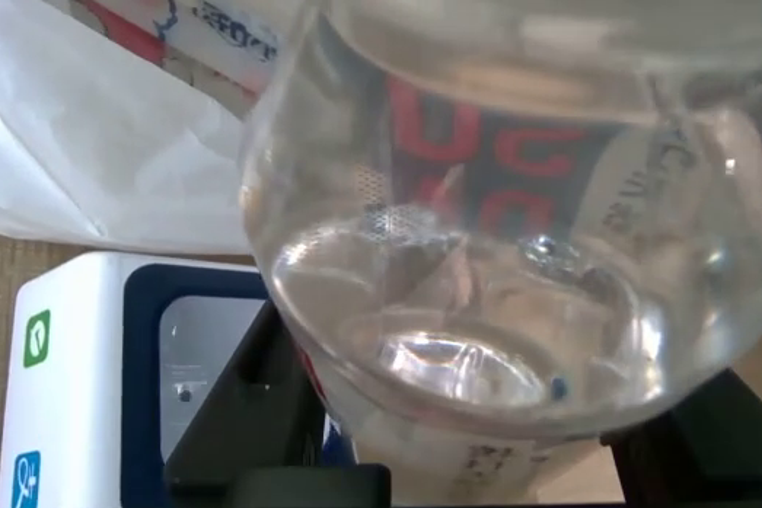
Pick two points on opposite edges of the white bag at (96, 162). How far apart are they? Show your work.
Actual size ≈ 6.7 cm
Opposite edges: (96, 34), (96, 245)
Size in the image = 245 − 34 = 211 px
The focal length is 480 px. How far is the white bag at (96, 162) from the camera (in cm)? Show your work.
Distance from the camera = focal length × actual size / size in the image = 480 × 6.7 / 211 = 15.2 cm
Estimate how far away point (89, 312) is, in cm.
15.7
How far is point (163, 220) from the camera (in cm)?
16.8
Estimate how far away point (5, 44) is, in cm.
13.0
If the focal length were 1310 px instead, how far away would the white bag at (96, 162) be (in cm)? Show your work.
Distance from the camera = focal length × actual size / size in the image = 1310 × 6.7 / 211 = 41.6 cm
